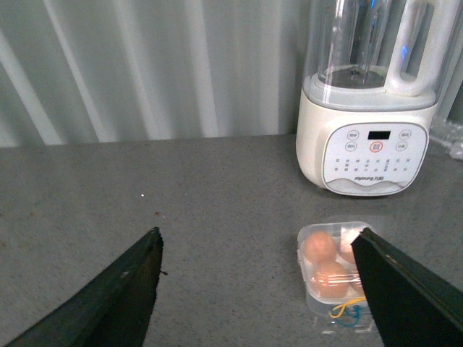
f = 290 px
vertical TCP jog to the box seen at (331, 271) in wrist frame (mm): down by 183
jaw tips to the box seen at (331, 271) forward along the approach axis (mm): 149
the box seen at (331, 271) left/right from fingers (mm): right by 104
